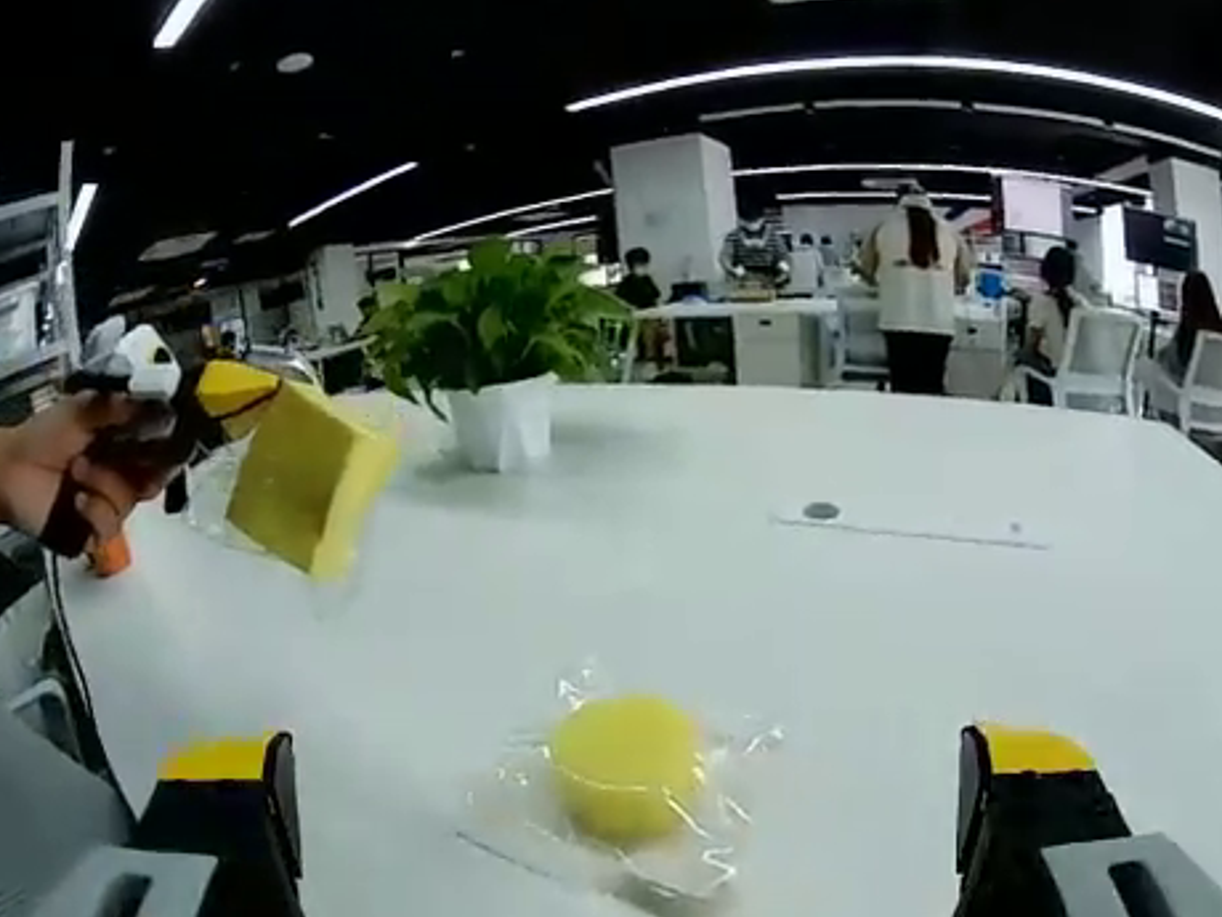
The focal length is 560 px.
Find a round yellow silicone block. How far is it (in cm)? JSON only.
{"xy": [628, 753], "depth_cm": 25.2}
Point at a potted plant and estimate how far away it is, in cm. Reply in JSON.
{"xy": [492, 362], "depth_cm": 71.1}
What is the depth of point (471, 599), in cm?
47.6
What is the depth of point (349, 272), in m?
5.311
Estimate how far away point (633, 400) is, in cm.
111.3
